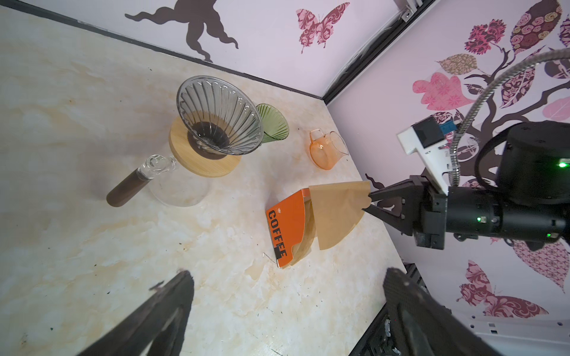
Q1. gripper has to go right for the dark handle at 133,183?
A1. Nope

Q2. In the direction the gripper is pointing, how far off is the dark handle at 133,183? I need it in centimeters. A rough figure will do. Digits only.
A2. 15

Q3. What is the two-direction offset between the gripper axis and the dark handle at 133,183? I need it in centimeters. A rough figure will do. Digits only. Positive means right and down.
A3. [-19, 4]

